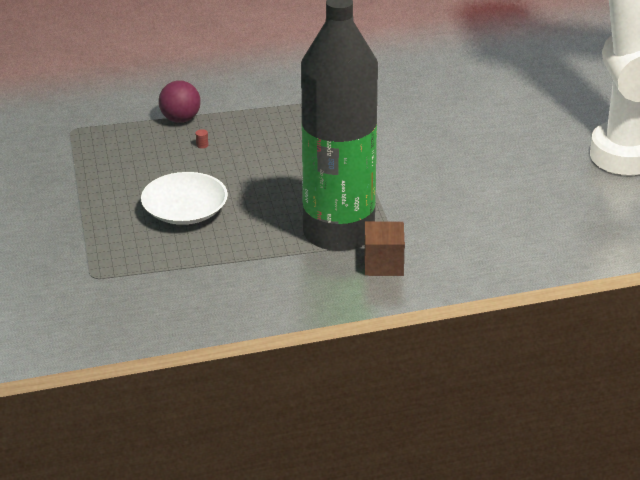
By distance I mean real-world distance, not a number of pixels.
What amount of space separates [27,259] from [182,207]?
205mm

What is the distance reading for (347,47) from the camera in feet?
5.804

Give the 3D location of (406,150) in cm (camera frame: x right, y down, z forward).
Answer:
(11.4, -11.8, 209.2)

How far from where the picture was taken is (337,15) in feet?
5.762

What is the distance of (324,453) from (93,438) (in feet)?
0.816

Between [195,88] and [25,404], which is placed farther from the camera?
[195,88]

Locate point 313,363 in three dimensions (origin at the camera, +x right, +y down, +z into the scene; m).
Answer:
(-0.006, 0.123, 1.585)

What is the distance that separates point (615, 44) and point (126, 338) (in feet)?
2.311

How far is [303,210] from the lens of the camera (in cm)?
191.9

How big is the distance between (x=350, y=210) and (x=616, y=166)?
38.1 cm

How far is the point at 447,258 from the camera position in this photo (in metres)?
1.899

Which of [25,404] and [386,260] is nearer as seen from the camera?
[25,404]

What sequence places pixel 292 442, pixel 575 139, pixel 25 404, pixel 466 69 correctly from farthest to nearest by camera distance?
pixel 466 69 > pixel 575 139 > pixel 292 442 > pixel 25 404

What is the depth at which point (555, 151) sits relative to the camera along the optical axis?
2.088 meters

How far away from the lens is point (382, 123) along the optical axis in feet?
7.043

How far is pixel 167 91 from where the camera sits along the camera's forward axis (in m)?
2.116

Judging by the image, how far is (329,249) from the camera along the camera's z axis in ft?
6.269
